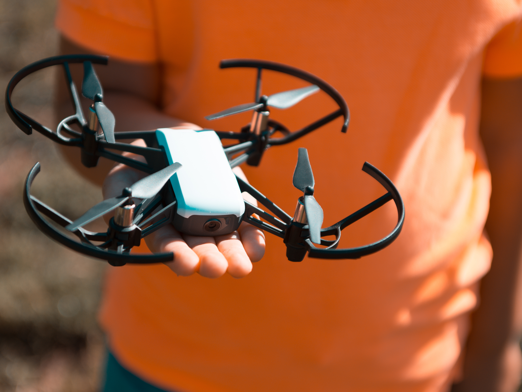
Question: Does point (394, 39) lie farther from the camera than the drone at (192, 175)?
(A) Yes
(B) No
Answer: A

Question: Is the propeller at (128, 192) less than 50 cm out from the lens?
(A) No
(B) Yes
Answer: B

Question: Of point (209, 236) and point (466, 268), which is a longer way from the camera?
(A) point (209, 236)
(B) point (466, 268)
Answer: B

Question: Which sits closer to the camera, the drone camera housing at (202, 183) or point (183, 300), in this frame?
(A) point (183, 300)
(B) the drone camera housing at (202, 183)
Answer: B

